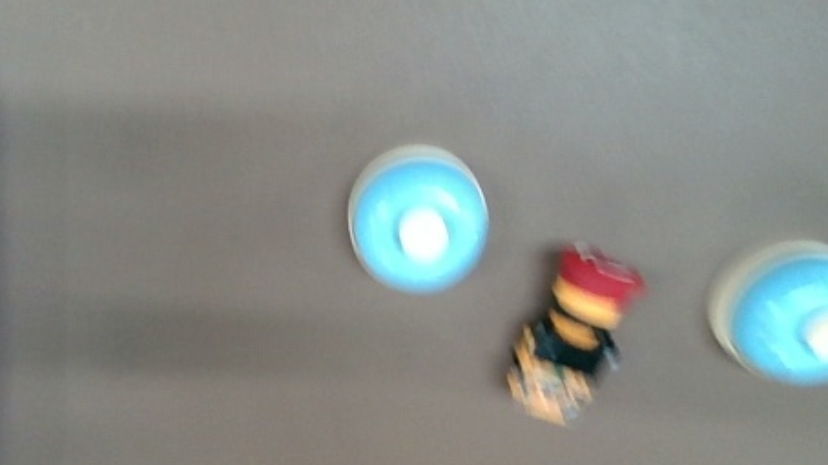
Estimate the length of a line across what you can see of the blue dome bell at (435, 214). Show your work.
Real size ≈ 5.8 cm
Endpoints: (353, 235), (484, 202)
Apparent size = √((484 - 353)² + (235 - 202)²) = 135 px
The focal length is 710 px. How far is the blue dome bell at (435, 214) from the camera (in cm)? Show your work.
Distance = focal length · real size / apparent size = 710 · 5.8 / 135 = 30.5 cm
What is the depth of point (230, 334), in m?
0.36
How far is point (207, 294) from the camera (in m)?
0.36
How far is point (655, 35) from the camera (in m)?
0.30
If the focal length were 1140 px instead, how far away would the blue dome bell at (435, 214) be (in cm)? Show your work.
Distance = focal length · real size / apparent size = 1140 · 5.8 / 135 = 49.0 cm
